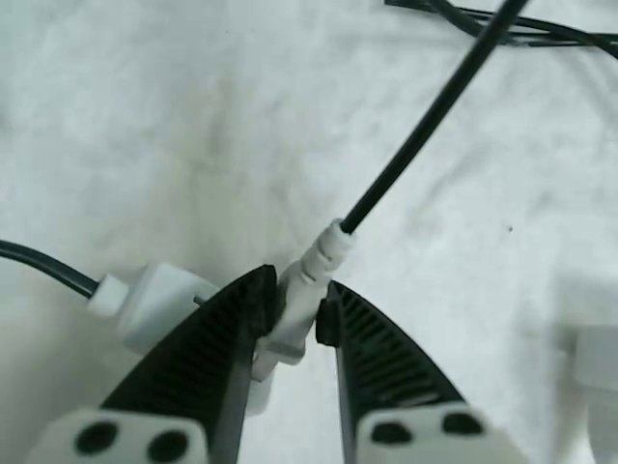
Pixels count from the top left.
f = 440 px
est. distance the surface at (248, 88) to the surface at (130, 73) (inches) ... 2
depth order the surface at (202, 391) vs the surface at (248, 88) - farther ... surface at (248, 88)
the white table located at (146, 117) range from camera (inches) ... 7
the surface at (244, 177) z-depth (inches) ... 7
